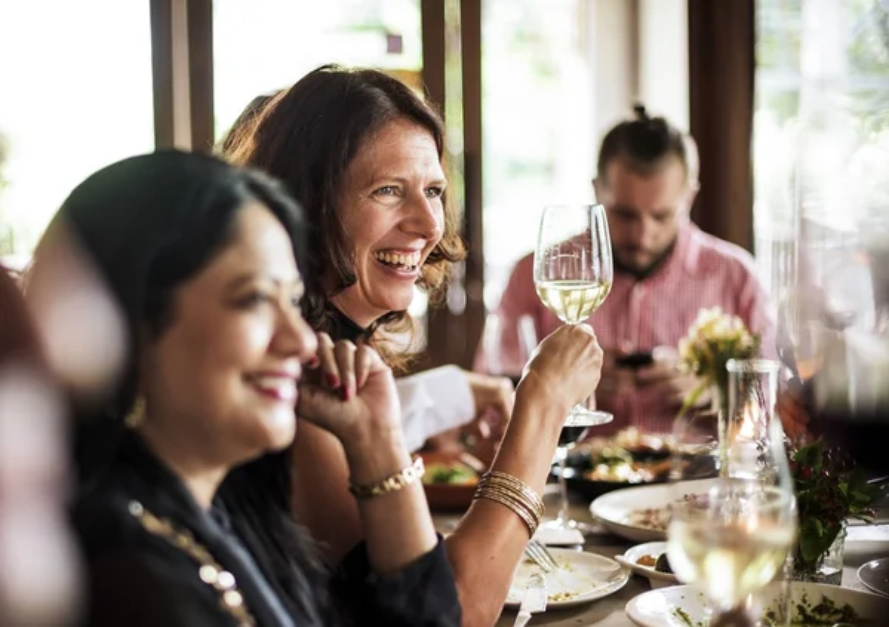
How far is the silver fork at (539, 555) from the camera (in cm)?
177.9
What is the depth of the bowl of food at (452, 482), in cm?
233.0
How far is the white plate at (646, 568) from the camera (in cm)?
173.4
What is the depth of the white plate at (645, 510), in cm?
211.9
